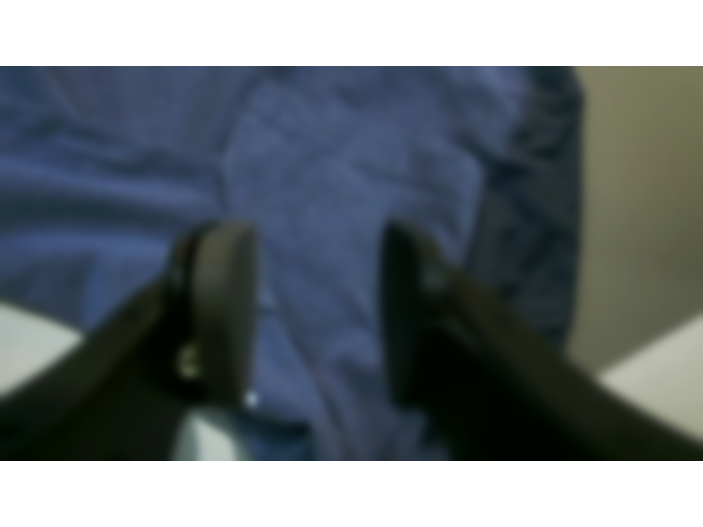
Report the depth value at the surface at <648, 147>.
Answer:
23.2 centimeters
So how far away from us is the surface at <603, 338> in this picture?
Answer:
22.6 centimeters
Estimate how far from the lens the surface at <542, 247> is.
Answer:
22.3 centimeters
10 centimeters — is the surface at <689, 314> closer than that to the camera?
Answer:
no
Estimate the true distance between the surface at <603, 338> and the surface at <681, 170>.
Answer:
9.2 centimeters
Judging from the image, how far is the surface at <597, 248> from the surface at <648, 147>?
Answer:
5.6 centimeters
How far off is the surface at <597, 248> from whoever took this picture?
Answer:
22.7 centimeters
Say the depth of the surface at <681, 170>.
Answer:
23.3 centimeters
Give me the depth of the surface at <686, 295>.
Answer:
23.1 centimeters
